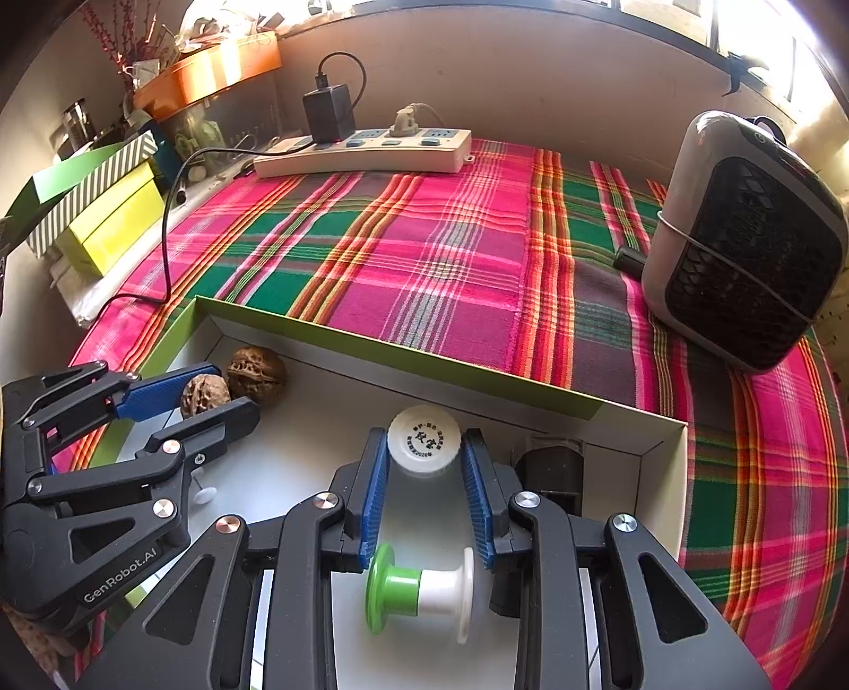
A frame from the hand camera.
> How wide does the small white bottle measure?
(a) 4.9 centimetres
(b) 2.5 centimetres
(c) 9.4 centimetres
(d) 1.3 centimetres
b
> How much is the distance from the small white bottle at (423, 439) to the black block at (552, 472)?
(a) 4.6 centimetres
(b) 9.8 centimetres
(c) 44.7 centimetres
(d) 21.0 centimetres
a
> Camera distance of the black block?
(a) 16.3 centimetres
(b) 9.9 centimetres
b
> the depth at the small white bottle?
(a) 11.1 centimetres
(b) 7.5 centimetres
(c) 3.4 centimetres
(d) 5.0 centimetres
a
